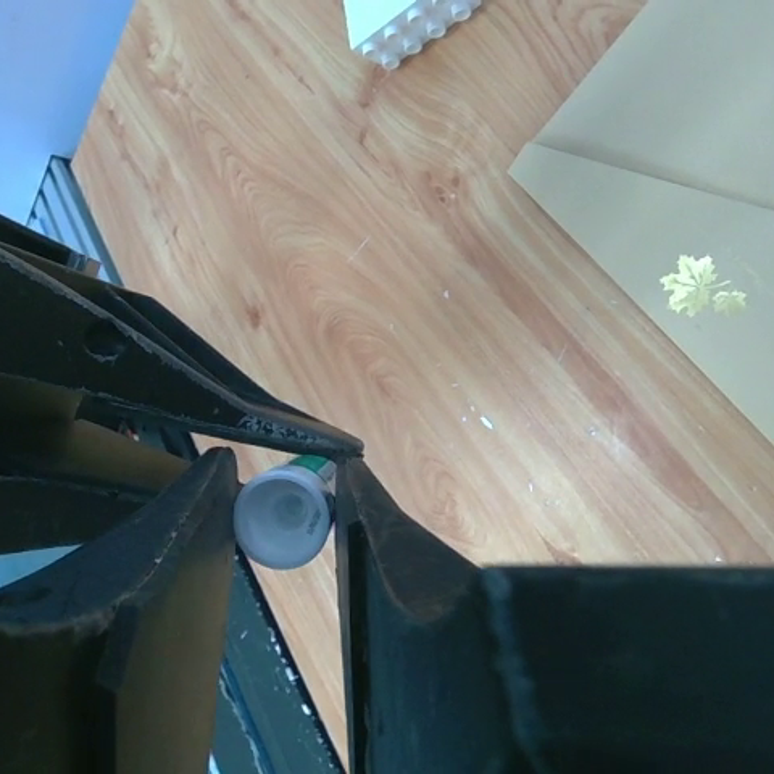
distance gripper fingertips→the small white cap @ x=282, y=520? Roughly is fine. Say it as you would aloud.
fifteen millimetres
